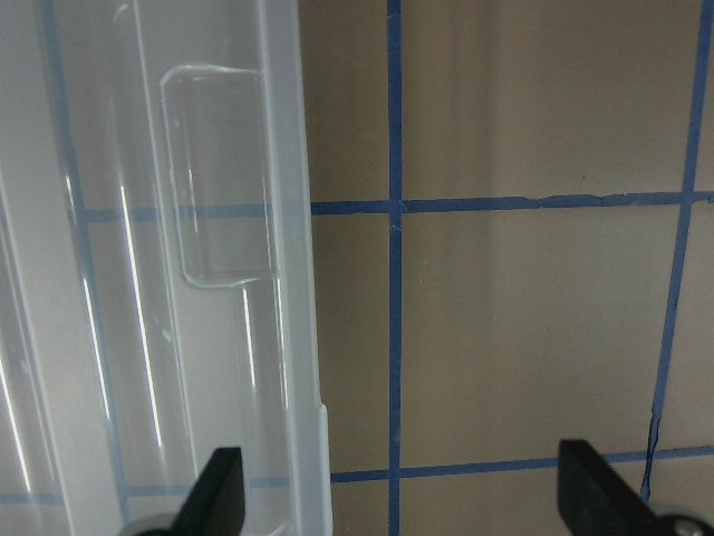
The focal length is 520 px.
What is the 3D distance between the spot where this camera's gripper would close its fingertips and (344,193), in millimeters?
264

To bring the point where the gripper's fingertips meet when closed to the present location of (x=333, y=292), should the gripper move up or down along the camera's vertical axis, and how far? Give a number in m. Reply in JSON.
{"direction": "up", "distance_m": 0.038}

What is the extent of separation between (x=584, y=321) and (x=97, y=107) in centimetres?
41.7

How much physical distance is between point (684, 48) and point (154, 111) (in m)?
0.398

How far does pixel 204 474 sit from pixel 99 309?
0.323 meters

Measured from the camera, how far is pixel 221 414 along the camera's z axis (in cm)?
43.6

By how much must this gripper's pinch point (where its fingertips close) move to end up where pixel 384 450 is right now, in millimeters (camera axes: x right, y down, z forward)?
(7, 105, 297)

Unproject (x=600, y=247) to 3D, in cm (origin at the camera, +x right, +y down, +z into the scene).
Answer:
(19.5, -1.4, 42.4)

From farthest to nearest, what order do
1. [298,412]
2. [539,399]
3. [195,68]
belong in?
[539,399], [195,68], [298,412]

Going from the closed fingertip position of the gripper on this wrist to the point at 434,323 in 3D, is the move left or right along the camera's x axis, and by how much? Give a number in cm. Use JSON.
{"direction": "right", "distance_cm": 4.8}

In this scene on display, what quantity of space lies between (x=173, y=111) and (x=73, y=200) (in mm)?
101

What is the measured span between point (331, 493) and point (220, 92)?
1.147ft

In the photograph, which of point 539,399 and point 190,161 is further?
point 539,399

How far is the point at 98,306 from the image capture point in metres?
0.403

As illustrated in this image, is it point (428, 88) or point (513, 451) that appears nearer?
point (428, 88)

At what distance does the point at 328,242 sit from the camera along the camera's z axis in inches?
15.96

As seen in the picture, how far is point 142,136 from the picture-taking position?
1.229 feet

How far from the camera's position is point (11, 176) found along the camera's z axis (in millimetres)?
374

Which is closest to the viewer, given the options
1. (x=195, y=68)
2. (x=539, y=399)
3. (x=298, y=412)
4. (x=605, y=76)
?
(x=298, y=412)

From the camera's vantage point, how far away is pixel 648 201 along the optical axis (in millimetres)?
417

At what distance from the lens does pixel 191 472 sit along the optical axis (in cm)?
44.7

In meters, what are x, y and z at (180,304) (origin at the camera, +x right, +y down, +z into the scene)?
(-0.145, 0.032, 0.408)

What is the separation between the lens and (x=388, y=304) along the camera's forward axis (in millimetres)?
422

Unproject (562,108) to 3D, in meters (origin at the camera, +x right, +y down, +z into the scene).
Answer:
(0.152, -0.119, 0.393)

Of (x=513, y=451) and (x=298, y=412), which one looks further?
(x=513, y=451)

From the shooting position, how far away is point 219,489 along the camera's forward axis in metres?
0.122
